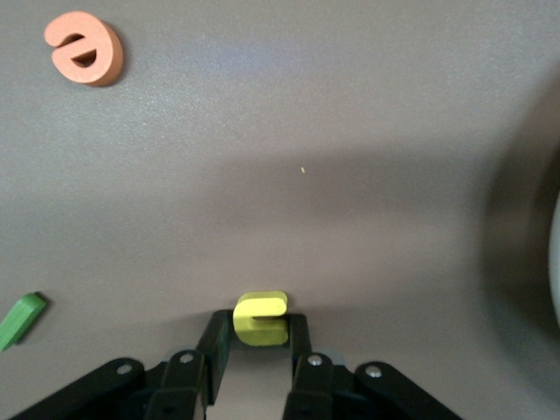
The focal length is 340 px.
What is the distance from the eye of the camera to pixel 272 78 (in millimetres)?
136

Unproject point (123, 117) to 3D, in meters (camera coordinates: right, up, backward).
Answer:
(-0.067, 0.039, -0.142)

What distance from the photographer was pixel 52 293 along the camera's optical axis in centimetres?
15.9

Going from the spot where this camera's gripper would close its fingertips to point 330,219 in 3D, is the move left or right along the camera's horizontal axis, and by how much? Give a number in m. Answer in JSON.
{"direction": "right", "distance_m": 0.031}

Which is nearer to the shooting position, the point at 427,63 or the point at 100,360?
the point at 427,63

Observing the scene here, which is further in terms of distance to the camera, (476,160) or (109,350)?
(109,350)

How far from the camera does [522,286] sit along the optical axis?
0.146 meters

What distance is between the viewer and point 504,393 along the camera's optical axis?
157 millimetres

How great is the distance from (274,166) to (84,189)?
8.5cm

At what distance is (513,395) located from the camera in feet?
0.516

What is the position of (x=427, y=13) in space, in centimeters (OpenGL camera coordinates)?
(5.6, 7.6, -12.9)

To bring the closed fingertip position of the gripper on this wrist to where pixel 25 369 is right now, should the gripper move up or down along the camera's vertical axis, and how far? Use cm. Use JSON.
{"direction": "down", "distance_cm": 1.9}

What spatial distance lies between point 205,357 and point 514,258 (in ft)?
0.438

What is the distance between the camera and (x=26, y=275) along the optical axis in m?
0.158

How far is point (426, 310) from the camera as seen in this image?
0.497 feet

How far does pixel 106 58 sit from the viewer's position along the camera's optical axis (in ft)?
0.424

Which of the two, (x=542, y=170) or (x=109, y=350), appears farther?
(x=109, y=350)

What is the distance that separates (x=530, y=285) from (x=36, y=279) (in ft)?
0.735

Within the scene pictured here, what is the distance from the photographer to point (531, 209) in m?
0.140

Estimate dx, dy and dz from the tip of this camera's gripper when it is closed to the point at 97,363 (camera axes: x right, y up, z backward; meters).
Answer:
(-0.080, -0.015, -0.001)

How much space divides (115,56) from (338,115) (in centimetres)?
9.0

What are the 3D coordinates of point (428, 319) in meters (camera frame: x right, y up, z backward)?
(0.066, -0.049, -0.152)

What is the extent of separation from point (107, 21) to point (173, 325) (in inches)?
5.26

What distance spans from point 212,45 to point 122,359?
0.121 m

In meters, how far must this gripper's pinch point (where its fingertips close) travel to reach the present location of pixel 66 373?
0.099
